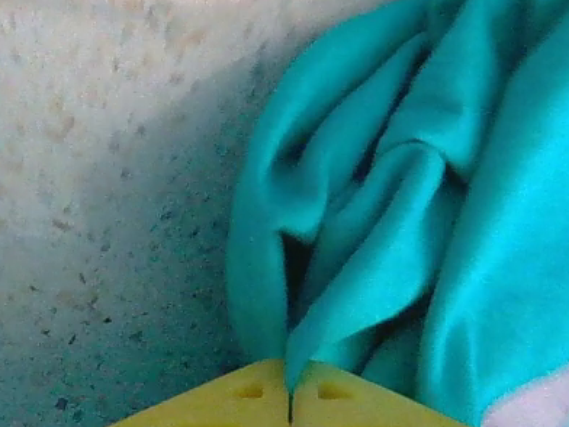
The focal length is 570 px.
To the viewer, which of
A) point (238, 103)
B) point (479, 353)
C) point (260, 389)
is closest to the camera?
point (260, 389)

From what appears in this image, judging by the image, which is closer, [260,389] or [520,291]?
[260,389]

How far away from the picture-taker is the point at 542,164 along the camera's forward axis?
0.11 m

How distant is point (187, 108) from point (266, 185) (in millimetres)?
29

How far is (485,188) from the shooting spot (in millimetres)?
112

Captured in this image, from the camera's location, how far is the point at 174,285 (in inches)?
5.18

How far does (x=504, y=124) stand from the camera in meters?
0.12

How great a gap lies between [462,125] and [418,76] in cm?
1.9

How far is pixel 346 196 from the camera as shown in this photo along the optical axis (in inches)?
4.77

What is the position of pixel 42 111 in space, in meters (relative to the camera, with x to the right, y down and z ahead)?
(-0.048, -0.020, 0.111)

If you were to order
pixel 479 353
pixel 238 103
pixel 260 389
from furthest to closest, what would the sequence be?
pixel 238 103 → pixel 479 353 → pixel 260 389

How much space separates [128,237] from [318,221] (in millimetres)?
42

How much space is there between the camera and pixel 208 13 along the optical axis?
5.07 inches

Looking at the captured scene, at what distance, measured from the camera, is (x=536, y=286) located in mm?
117

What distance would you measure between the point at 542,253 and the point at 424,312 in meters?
0.03

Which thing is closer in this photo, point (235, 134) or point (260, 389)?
point (260, 389)

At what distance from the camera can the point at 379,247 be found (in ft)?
0.34

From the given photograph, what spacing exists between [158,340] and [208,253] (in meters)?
0.02

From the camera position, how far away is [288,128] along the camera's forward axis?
4.92 inches

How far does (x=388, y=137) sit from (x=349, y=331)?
0.142 feet

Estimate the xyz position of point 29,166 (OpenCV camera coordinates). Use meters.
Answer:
(-0.050, -0.009, 0.110)

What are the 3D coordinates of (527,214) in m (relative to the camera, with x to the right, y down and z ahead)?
(0.049, 0.000, 0.113)
